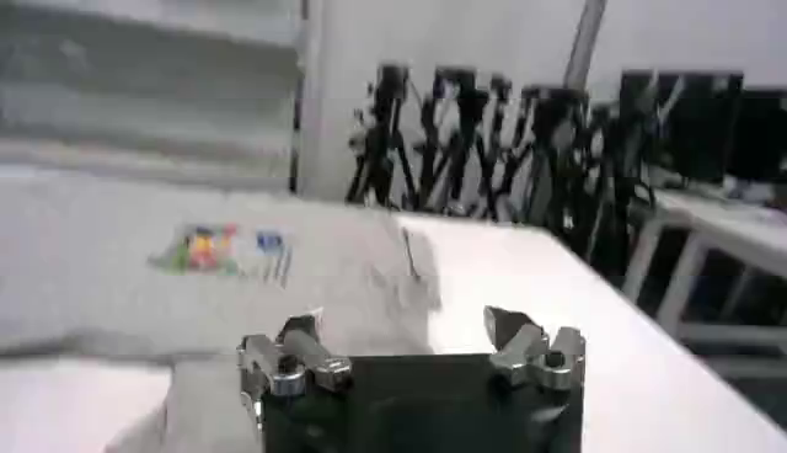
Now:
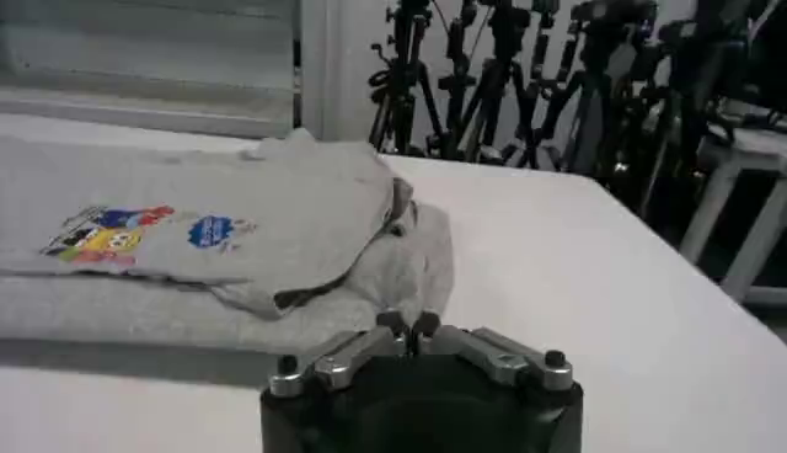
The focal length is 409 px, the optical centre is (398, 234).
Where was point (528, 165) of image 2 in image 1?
[489, 217]
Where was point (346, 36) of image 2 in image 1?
[327, 103]
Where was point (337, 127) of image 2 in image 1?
[316, 182]
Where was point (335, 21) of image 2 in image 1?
[318, 90]
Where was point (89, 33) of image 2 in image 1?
[89, 92]
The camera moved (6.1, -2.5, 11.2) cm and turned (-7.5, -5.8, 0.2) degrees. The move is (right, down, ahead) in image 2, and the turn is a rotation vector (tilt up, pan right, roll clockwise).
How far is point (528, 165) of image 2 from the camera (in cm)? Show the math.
Match in image 1: (489, 217)
Lens distortion: small
With the camera's turn undone = (489, 217) rotated by (7.5, 5.8, -0.2) degrees = (535, 161)
Parallax in x = 535 - 528 = 7 px, too small to triangulate
Depth by eye: about 125.2 cm
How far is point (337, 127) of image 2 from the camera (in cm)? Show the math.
Match in image 1: (316, 182)
Lens distortion: small
With the camera's turn undone = (316, 182) rotated by (7.5, 5.8, -0.2) degrees = (357, 128)
Parallax in x = 357 - 337 = 20 px
Pixels from centre = 357 - 398 = -41 px
Depth = (focal length * move right - pixels from centre * move ahead) / parallax = (409 * 6.1 - (-41) * 11.2) / 20 = (2494.9 - (-459.2)) / 20 = 2954.1 / 20 = 147.7 cm
